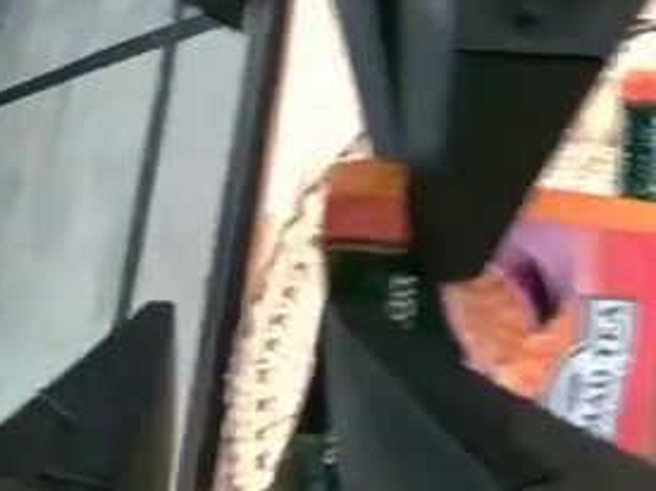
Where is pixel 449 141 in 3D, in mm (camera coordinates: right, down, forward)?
(15, -13, 103)

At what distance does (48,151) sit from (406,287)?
2.731 meters

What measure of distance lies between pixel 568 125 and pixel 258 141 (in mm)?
415

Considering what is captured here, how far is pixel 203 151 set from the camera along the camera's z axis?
6.537ft

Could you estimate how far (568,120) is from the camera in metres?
0.110

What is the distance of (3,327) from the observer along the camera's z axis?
8.377 ft

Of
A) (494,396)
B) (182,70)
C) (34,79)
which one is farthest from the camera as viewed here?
(34,79)

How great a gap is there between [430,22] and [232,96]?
1917 mm

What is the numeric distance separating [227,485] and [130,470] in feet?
1.381

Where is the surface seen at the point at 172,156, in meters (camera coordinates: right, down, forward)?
(-0.427, -0.246, 2.083)

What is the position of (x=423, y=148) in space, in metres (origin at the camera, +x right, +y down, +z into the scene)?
(0.012, -0.013, 0.106)

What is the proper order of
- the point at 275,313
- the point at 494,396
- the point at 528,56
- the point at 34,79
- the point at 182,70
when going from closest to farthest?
1. the point at 494,396
2. the point at 528,56
3. the point at 275,313
4. the point at 182,70
5. the point at 34,79

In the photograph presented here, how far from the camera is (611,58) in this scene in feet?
0.353

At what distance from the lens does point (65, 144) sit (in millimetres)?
2555

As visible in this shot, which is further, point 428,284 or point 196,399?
point 196,399

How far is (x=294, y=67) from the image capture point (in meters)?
0.520

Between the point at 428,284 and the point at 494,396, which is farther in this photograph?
the point at 428,284

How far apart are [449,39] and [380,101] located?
0.059ft

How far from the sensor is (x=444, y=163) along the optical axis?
4.12 inches

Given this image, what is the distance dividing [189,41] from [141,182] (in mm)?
426

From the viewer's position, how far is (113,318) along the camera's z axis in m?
2.113

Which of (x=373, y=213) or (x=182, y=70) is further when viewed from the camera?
(x=182, y=70)

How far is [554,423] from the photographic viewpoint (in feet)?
0.245
